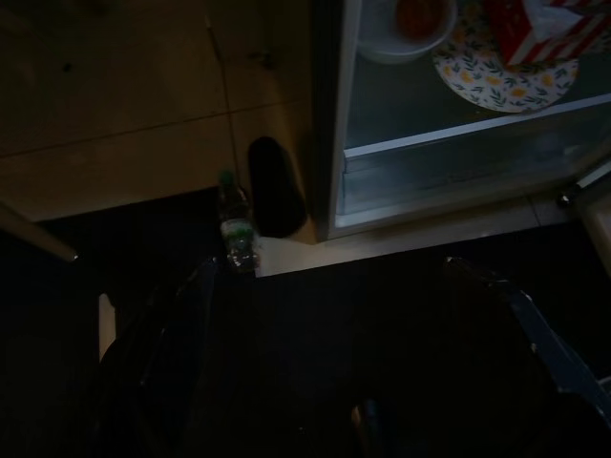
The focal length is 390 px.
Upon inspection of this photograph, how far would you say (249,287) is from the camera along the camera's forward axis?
0.718 m

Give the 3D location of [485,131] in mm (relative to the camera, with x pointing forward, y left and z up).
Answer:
(499, -227, 121)

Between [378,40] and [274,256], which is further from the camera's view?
[274,256]

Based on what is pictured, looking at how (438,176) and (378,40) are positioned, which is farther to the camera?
(438,176)

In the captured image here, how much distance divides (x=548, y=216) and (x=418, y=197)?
27.3cm

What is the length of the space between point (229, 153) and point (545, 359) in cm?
80.6

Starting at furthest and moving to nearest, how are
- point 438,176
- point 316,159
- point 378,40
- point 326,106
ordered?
point 438,176 > point 378,40 > point 316,159 > point 326,106

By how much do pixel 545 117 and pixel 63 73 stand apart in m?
1.005

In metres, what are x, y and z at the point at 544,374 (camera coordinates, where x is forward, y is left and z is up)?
(0.066, -0.040, -0.025)

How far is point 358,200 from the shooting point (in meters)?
0.668

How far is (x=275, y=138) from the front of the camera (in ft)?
2.728

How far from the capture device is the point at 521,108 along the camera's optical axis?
491 millimetres

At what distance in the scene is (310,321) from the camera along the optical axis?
0.696 m

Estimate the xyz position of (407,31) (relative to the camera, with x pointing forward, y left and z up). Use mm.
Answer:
(519, -131, 260)

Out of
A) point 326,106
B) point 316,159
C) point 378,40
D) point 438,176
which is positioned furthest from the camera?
point 438,176

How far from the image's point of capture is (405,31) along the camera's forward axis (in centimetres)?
52.0

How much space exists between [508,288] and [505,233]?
736 millimetres

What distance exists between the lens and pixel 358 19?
25.9 cm

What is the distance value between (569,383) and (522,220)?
776mm

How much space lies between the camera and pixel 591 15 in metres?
0.441

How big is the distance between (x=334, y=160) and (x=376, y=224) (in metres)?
0.306

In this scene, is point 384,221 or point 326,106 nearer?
point 326,106

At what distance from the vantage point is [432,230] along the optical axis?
747mm
